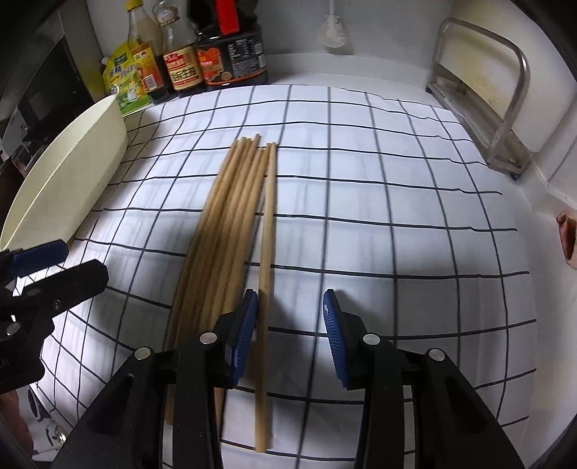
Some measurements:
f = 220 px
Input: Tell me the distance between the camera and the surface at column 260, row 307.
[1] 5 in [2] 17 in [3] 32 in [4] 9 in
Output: [1] 5 in
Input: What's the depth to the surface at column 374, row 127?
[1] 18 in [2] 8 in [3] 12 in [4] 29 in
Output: [2] 8 in
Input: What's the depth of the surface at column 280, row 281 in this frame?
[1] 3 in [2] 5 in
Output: [2] 5 in
